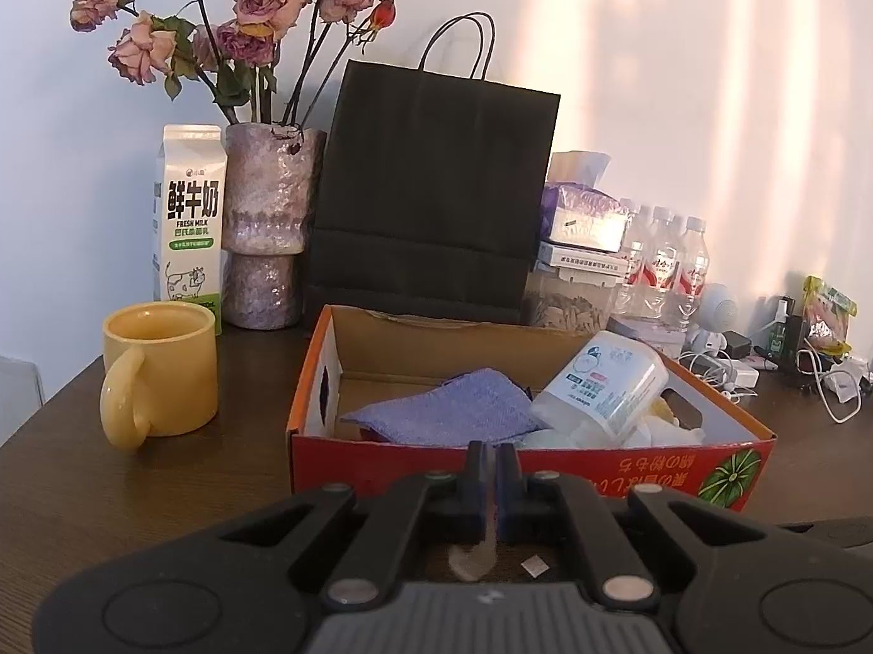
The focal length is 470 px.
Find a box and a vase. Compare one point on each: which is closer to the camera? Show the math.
Box: pixel (570, 291), depth ~ 57.8 cm
Vase: pixel (273, 163), depth ~ 45.1 cm
Compare the depths: 45.1 < 57.8
Closer to the camera: vase
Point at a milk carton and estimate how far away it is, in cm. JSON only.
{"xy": [189, 186], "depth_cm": 39.5}
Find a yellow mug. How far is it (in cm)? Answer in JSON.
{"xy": [161, 388], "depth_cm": 26.8}
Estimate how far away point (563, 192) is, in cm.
51.4
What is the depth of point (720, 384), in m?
0.61
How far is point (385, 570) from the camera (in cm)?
6.1
